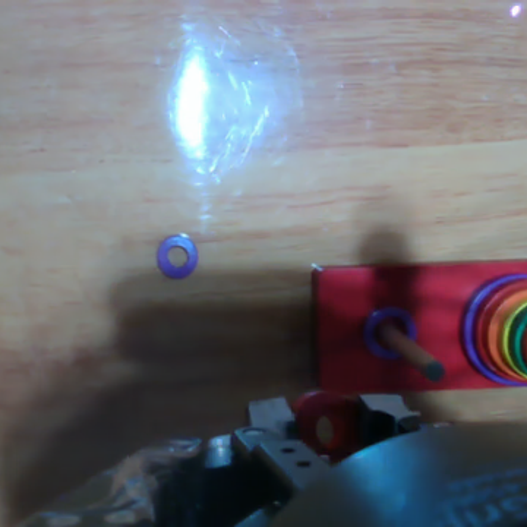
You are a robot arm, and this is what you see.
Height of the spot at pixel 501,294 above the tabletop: 0.024 m
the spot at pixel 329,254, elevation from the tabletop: 0.000 m
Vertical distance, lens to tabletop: 0.310 m
